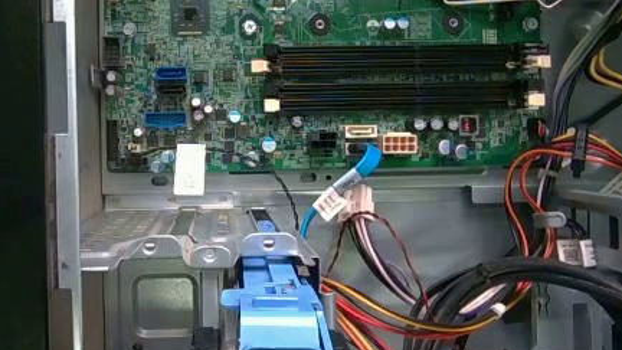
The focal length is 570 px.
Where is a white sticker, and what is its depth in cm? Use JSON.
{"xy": [192, 154], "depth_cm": 26.1}
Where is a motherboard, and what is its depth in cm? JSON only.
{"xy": [284, 29], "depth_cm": 31.7}
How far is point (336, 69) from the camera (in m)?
0.312
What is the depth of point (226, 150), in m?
0.316
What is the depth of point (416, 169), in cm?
32.6
